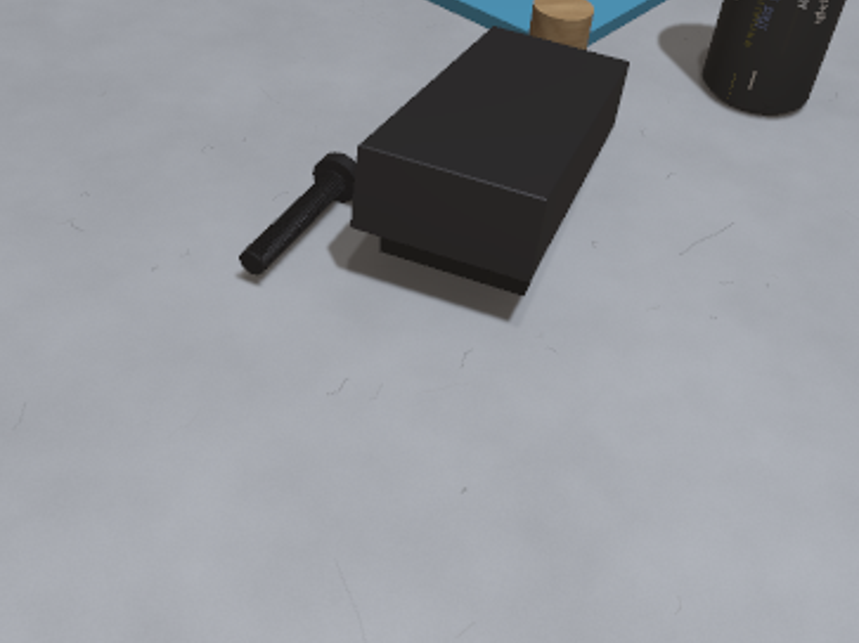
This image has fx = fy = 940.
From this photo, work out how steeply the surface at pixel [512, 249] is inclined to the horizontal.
81°

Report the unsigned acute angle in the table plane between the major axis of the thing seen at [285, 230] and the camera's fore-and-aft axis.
22°

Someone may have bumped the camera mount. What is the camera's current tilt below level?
44°

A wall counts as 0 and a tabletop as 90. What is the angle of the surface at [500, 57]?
81°

